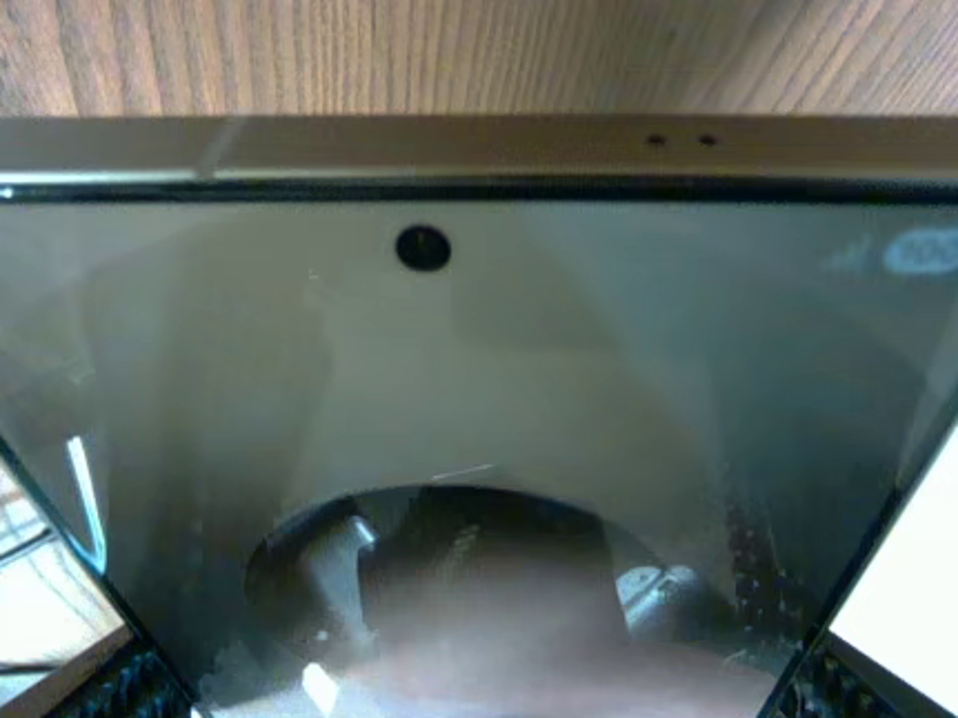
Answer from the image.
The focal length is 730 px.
(1) Quick sanity check: is the phone closer than 7 cm to the end effector tips?
Solution: yes
